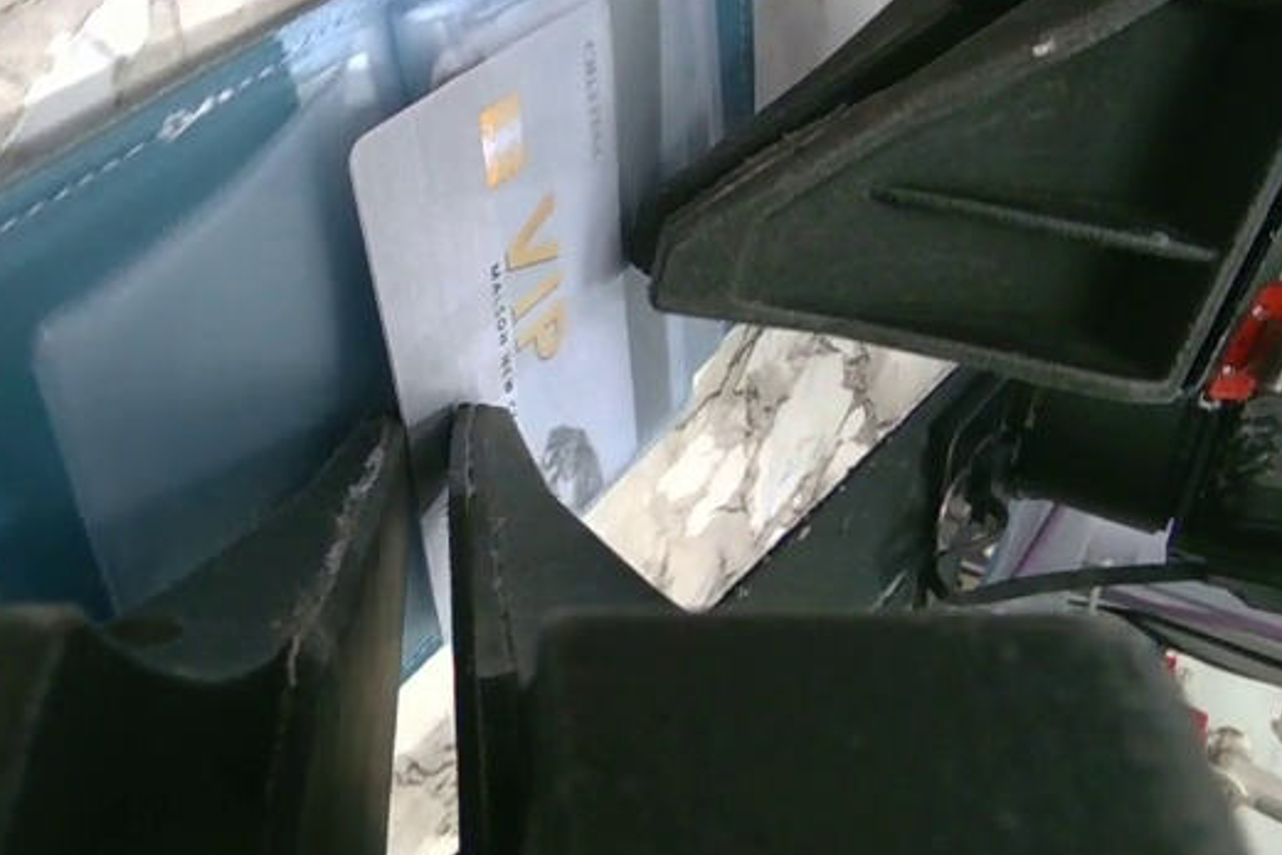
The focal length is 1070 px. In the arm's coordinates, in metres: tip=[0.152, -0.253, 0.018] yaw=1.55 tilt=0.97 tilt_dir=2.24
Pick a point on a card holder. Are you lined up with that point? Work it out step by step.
Card holder: pixel (50, 331)
Where the gripper would land if lowered vertically: (411, 418)
Error right in the picture ≈ -0.050 m
Error up in the picture ≈ 0.027 m
Picture right, in the arm's axes = (cos(yaw), sin(yaw)) = (cos(1.55), sin(1.55)) = (0.021, 1.000)
Picture up, in the arm's axes = (-sin(yaw), cos(yaw)) = (-1.000, 0.021)
Move = error right × picture right + error up × picture up = -0.050 × (0.021, 1.000) + 0.027 × (-1.000, 0.021) = (-0.028, -0.049) m
Goal = tip + move = (0.152, -0.253) + (-0.028, -0.049) = (0.124, -0.302) m
Length of the move = √((-0.028)² + (-0.049)²) = 0.056 m
Lined up (within 0.02 m)? 0.056 ≥ 0.02, so no
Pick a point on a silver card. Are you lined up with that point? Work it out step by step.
Silver card: pixel (516, 257)
Where the gripper would land if lowered vertically: (411, 418)
Error right in the picture ≈ 0.020 m
Error up in the picture ≈ 0.020 m
Picture right, in the arm's axes = (cos(yaw), sin(yaw)) = (cos(1.55), sin(1.55)) = (0.021, 1.000)
Picture up, in the arm's axes = (-sin(yaw), cos(yaw)) = (-1.000, 0.021)
Move = error right × picture right + error up × picture up = 0.020 × (0.021, 1.000) + 0.020 × (-1.000, 0.021) = (-0.020, 0.020) m
Goal = tip + move = (0.152, -0.253) + (-0.020, 0.020) = (0.132, -0.233) m
Length of the move = √((-0.020)² + 0.020²) = 0.028 m
Lined up (within 0.02 m)? 0.028 ≥ 0.02, so no
